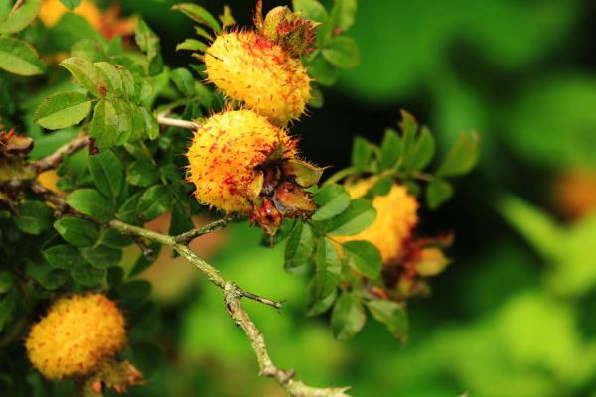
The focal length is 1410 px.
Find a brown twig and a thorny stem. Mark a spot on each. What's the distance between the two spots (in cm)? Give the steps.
Brown twig: pixel (202, 231), depth ≈ 44.8 cm
Thorny stem: pixel (204, 267), depth ≈ 44.1 cm
Gap in the image plane ≈ 1.1 cm
Depth gap = 44.8 − 44.1 = 0.7 cm
Total distance = √(gap in the image plane² + depth gap²) = √(1.1² + 0.7²) = 1.3 cm
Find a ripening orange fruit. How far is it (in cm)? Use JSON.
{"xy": [250, 169], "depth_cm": 43.7}
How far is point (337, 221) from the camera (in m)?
0.50
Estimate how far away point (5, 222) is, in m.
0.48
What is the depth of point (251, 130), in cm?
44.1
